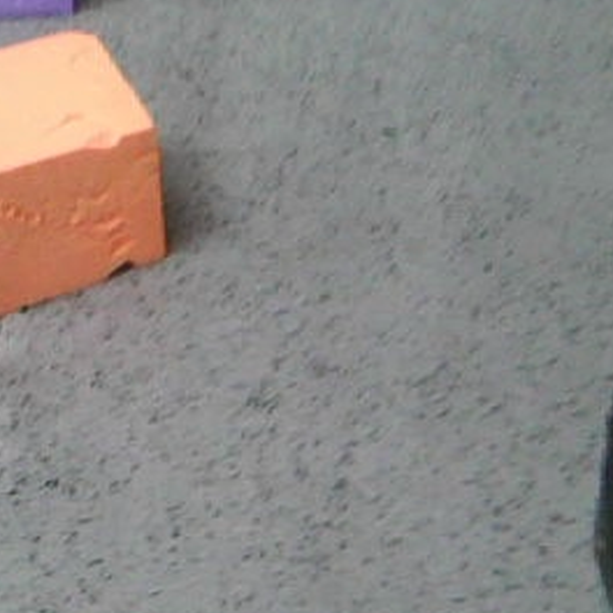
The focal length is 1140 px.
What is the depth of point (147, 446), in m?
0.327
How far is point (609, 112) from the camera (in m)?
0.430
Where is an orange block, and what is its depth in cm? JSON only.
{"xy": [35, 131], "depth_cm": 34.1}
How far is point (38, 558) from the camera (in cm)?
30.3
